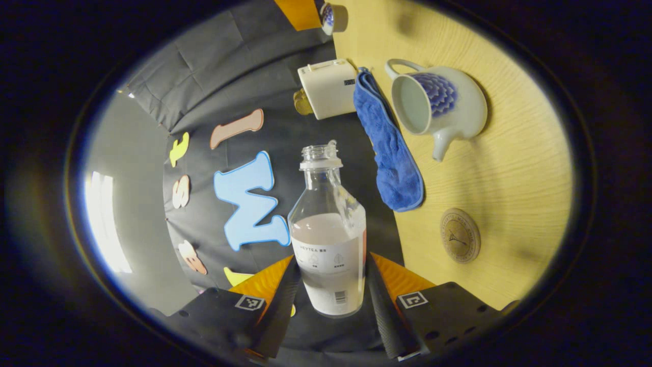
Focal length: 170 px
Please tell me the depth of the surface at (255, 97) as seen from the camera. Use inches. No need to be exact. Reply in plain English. Measured from the camera, the surface at (255, 97) is 28 inches away.
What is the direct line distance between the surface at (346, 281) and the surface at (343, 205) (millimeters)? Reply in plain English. In the real scene, the surface at (346, 281) and the surface at (343, 205) are separated by 69 millimeters, point to point.
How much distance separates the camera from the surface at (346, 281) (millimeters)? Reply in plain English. The z-distance from the camera to the surface at (346, 281) is 105 millimeters.
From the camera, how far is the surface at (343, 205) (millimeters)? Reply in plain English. The surface at (343, 205) is at a depth of 111 millimeters.
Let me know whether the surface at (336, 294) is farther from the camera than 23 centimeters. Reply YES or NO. NO
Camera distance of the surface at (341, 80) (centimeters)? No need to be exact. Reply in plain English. The surface at (341, 80) sits 42 centimeters from the camera.
